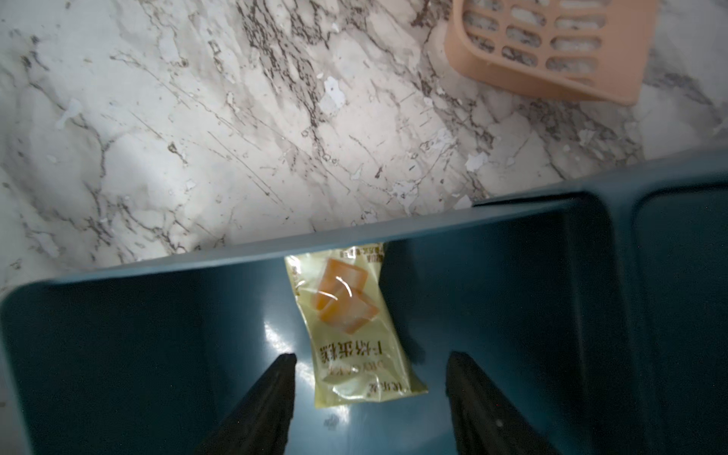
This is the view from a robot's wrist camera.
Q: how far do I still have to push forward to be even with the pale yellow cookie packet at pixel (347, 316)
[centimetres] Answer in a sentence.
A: The gripper's remaining advance to be level with the pale yellow cookie packet at pixel (347, 316) is 1.6 cm.
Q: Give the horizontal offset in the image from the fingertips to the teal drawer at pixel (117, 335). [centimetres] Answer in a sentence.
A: The horizontal offset in the image from the tool tip to the teal drawer at pixel (117, 335) is 8.0 cm left.
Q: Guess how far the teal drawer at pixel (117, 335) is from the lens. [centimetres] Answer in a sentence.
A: From the look of it, the teal drawer at pixel (117, 335) is 8.1 cm from the camera.
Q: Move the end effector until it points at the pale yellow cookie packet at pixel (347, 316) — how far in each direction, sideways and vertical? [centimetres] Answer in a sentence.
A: Pointing the fingers straight at the pale yellow cookie packet at pixel (347, 316) calls for a shift of 0.9 cm left and 1.0 cm up.
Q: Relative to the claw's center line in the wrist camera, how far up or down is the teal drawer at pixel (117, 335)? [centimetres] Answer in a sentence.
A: In gripper coordinates, the vertical delta from the gripper's pointing axis to the teal drawer at pixel (117, 335) is 2.3 cm up.
